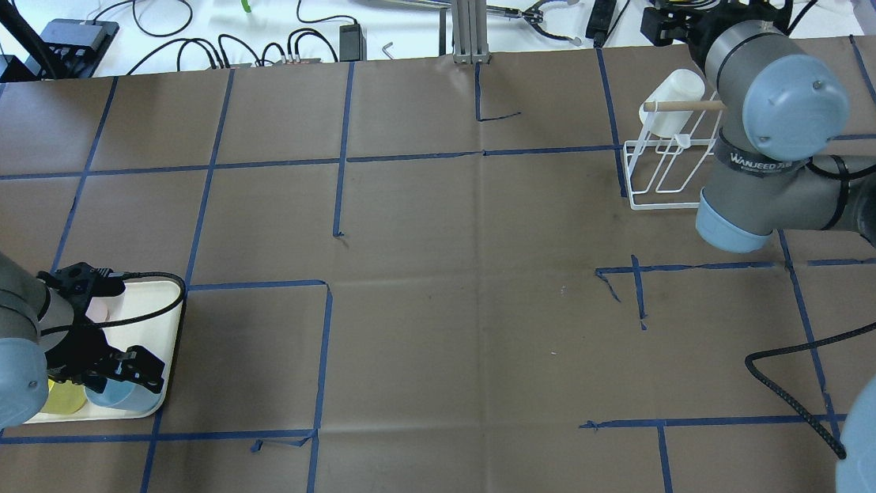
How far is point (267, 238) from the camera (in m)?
0.938
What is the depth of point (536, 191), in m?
0.943
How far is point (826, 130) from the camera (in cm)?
45.4
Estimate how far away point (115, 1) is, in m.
1.315
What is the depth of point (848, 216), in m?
0.525
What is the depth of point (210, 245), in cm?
93.8
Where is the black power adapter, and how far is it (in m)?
(352, 42), 1.206 m
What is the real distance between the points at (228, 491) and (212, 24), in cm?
105.5
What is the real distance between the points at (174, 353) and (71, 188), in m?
0.412
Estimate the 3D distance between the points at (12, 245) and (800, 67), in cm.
118.3
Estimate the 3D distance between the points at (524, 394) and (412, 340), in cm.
18.8
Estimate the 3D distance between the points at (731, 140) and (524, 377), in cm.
43.8
